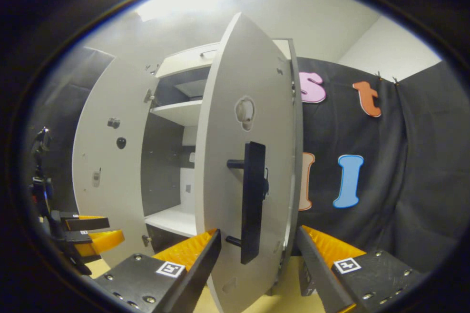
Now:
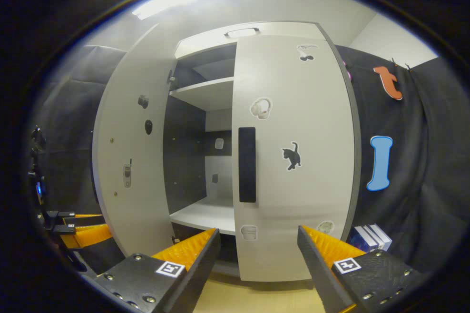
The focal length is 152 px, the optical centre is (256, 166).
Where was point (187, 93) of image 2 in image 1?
[165, 111]
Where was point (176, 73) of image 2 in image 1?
[157, 92]
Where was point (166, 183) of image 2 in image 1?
[142, 190]
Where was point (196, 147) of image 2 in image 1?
[172, 160]
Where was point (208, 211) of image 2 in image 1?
[181, 217]
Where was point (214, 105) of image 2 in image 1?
[191, 121]
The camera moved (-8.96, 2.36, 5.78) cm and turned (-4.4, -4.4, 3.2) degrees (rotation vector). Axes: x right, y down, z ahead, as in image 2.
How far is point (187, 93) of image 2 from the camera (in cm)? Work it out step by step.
In image 1: (165, 111)
Lens distortion: too large to triangulate
Depth by eye ≈ 39.3 cm
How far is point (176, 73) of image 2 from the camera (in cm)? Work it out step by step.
In image 1: (157, 92)
Lens distortion: too large to triangulate
Depth by eye ≈ 36.2 cm
